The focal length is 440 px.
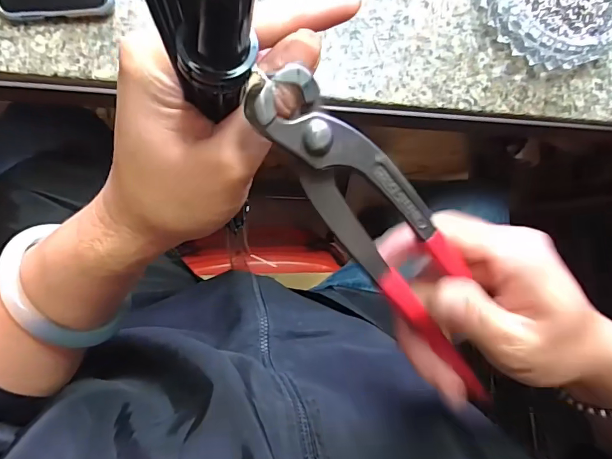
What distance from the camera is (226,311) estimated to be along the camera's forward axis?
38.9 cm

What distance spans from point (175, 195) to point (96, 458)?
0.136m

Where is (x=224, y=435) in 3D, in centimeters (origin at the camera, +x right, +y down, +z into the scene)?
(-3.8, 9.5, 20.1)

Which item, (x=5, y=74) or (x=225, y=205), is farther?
(x=5, y=74)

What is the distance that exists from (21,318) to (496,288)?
224 millimetres

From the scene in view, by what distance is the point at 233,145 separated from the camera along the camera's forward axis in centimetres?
15.4

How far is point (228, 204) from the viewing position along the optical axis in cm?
16.9

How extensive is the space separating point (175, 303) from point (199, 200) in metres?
0.269

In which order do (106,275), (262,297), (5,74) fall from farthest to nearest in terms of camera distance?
(262,297), (5,74), (106,275)

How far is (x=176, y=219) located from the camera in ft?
0.551

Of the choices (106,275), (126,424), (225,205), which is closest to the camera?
(225,205)

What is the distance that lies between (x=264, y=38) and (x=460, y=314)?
0.131 metres

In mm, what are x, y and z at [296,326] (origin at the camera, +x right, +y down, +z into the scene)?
(-9, 86, 385)

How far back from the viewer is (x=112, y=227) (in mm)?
181

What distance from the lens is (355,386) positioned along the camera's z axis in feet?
1.041

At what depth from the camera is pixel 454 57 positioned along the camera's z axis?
349 mm

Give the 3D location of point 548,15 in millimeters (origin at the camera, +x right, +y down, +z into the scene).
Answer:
(194, -171, 350)

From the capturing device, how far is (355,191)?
96.5 cm

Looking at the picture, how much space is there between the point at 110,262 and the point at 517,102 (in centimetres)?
32.8

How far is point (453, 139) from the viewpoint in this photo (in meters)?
0.954

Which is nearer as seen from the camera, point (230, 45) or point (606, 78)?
point (230, 45)

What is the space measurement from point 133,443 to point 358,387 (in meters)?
0.160

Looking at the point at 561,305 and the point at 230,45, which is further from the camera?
the point at 561,305
